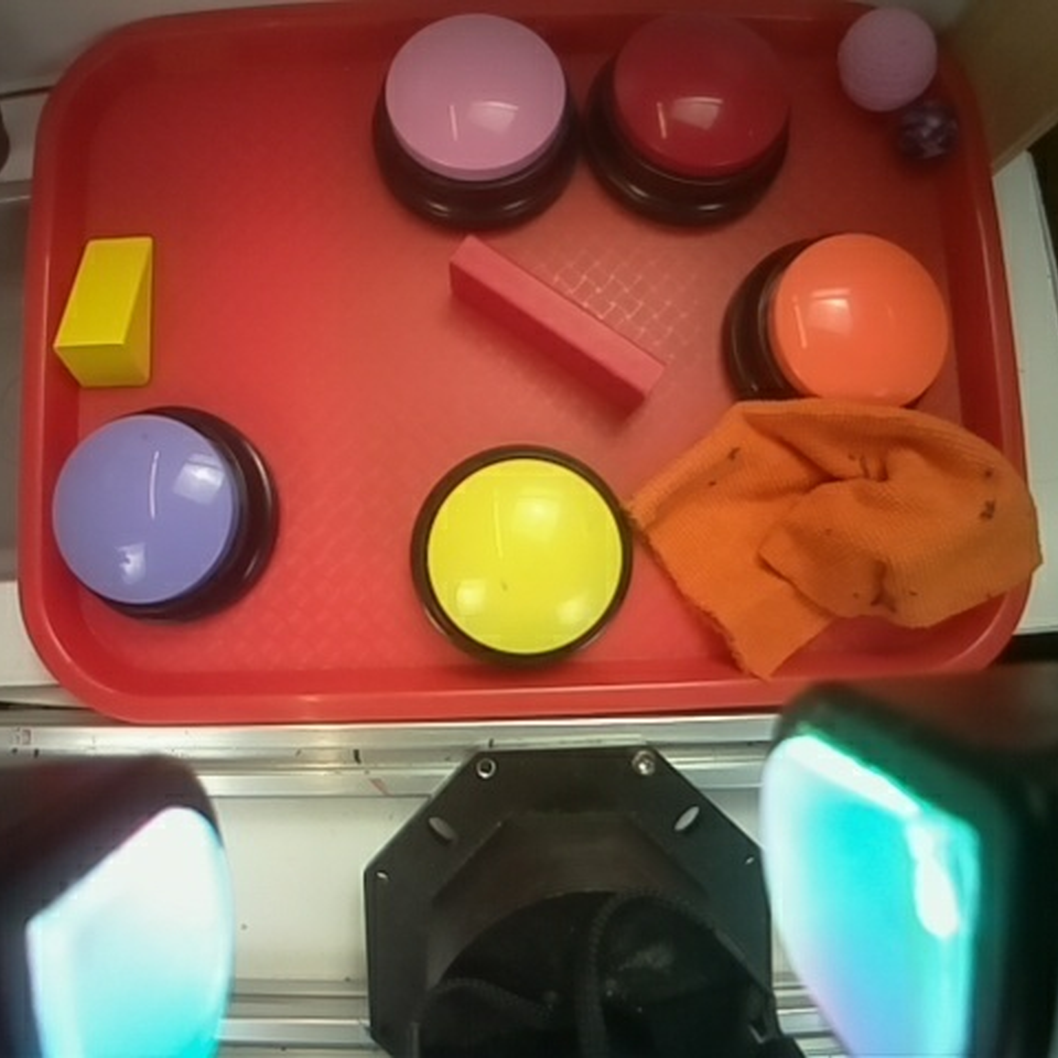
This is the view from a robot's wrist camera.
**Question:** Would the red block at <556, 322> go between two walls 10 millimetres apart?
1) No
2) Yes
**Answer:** 1

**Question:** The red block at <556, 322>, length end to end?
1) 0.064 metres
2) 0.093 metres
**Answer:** 2

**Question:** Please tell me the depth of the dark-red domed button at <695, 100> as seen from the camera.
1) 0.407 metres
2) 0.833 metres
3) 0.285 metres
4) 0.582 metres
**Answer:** 3

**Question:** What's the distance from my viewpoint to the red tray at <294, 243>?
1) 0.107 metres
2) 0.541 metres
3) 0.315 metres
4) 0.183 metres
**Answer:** 3

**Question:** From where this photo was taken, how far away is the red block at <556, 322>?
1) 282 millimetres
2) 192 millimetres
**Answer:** 1

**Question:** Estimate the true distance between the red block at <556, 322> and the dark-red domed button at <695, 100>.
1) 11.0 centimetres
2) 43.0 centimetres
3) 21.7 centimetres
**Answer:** 1

